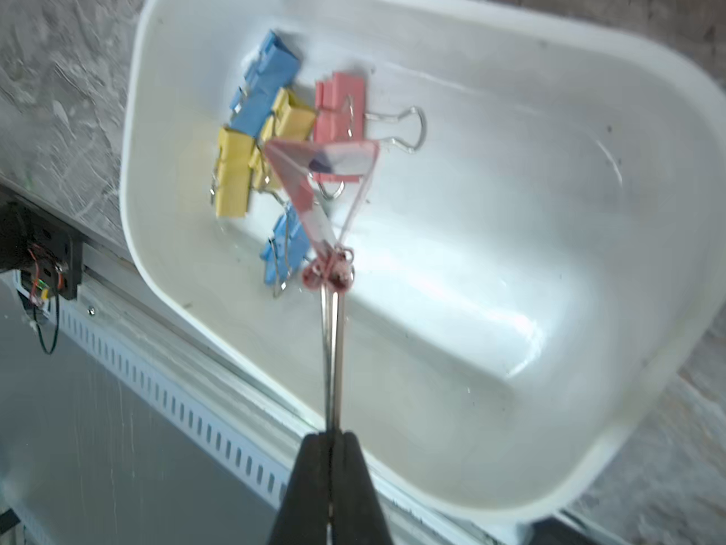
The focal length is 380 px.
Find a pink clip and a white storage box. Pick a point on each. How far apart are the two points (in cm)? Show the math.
Pink clip: at (340, 93), depth ~ 19.6 cm
White storage box: at (553, 241), depth ~ 16.9 cm
Difference in the image plane ~ 12.0 cm
Depth difference = 19.6 - 16.9 = 2.7 cm
Total distance = sqrt(difference in the image plane**2 + depth difference**2) = sqrt(12.0**2 + 2.7**2) = 12.3 cm
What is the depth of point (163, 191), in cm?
23.1
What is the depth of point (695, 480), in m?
0.159
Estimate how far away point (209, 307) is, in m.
0.212
